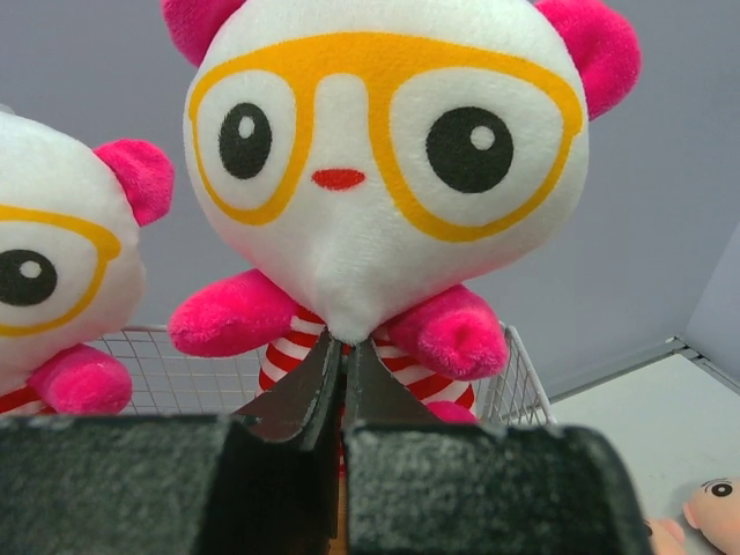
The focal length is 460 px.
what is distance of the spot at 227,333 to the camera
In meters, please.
About 0.125 meters.

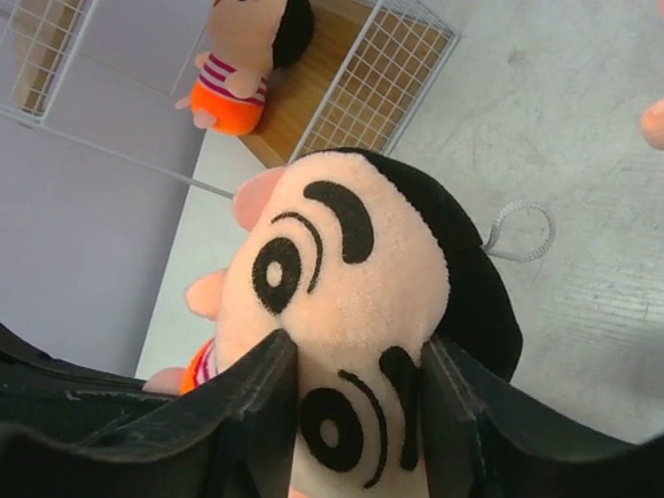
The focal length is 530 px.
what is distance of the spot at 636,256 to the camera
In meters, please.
About 0.278 meters.

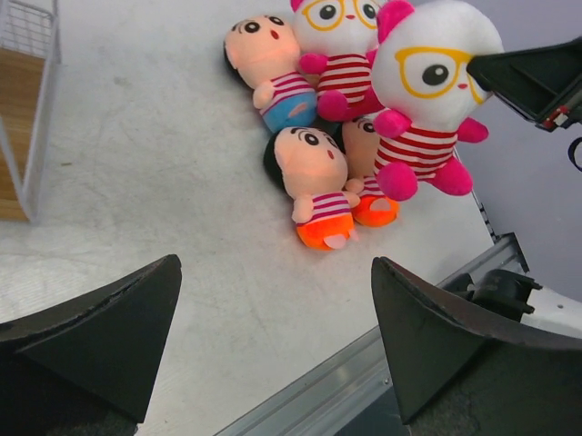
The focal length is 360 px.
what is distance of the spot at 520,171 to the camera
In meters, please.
About 0.736 meters.

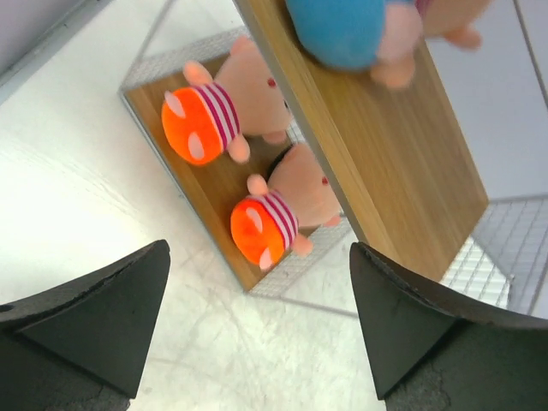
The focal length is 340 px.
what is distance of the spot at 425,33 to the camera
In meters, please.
About 0.233 meters.

